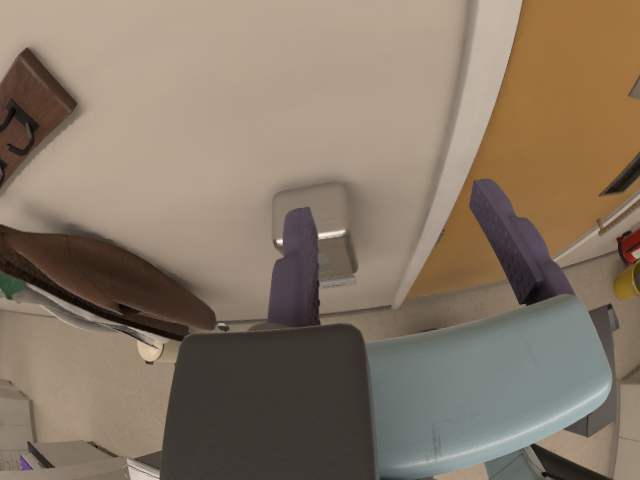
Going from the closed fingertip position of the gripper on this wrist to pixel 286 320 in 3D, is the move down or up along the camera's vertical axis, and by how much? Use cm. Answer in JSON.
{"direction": "down", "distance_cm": 3.3}

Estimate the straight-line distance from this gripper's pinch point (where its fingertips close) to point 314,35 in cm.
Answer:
17.7

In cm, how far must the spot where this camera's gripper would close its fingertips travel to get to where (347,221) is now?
23.4

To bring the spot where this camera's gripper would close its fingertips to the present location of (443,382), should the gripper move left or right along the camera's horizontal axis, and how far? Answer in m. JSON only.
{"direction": "right", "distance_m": 0.026}

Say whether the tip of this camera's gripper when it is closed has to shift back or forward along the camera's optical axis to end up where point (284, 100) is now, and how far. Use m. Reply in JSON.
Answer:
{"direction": "forward", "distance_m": 0.129}

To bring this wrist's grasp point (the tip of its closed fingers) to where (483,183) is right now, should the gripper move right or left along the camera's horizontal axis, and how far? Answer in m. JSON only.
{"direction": "right", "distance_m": 0.073}

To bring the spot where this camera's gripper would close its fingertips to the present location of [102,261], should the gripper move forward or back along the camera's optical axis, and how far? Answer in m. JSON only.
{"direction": "forward", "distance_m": 0.349}

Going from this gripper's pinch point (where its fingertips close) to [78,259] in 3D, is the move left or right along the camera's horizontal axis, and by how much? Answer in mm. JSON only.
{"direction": "left", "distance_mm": 505}

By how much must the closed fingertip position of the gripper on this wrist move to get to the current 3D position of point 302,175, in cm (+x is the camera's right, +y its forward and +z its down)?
(-2.2, 24.8, -8.1)

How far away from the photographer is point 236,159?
0.322 m

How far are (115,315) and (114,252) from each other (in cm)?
17.4

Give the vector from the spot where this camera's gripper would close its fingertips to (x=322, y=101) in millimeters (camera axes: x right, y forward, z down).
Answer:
(5, 135, -134)

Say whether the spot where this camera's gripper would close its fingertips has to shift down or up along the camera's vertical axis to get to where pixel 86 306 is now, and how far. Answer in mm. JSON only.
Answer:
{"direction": "down", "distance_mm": 163}

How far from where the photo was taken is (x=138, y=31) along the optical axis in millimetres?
143

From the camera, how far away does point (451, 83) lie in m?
0.228

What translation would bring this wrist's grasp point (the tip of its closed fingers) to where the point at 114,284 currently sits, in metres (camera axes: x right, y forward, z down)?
(-0.457, 0.355, 0.109)

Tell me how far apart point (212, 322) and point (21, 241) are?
2.145 ft

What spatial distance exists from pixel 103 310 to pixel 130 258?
15.2cm

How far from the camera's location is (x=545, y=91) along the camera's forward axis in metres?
0.216

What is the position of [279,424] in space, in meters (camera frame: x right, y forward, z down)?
(-0.005, 0.028, 0.023)
